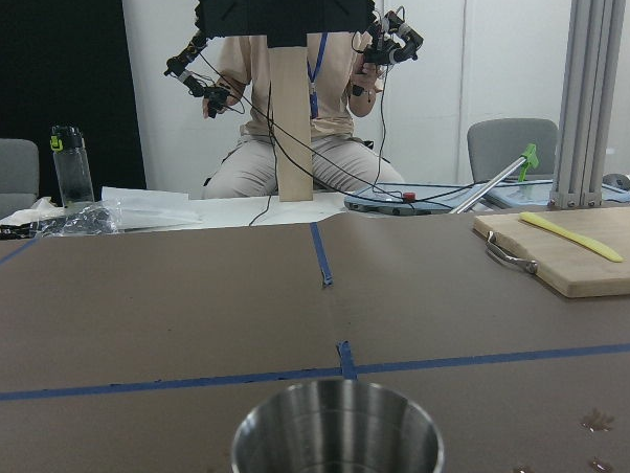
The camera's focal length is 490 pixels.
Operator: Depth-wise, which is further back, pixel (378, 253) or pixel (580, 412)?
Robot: pixel (378, 253)
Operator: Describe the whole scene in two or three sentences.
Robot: A brown tabletop marked with strips of tape fills most of the view, with a shiny metal container at the near edge and a wooden board holding a yellow utensil on the right. Behind it, a person in a tan top and light trousers sits with robotic devices near both hands, their head hidden by a black object. A bottle and some clear plastic are on the left, and grey chairs stand in the background.
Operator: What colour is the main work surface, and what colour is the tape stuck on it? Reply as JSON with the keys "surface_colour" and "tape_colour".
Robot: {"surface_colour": "brown", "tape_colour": "blue"}
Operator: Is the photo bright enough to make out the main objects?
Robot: Yes, the lighting is adequate and the main objects are easy to make out.
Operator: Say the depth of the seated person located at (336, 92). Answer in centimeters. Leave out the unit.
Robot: 167.8
